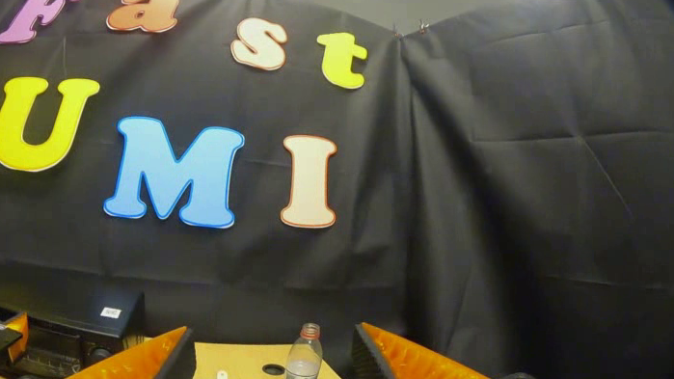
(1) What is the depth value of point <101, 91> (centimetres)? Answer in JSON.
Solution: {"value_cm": 58.3}
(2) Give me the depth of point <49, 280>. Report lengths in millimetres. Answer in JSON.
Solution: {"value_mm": 369}
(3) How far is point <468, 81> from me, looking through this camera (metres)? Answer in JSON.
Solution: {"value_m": 0.893}
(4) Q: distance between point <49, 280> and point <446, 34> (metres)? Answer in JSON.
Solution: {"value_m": 1.442}
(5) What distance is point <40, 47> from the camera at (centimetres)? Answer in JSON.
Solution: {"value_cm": 47.3}
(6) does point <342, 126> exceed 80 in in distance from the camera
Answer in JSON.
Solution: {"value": false}
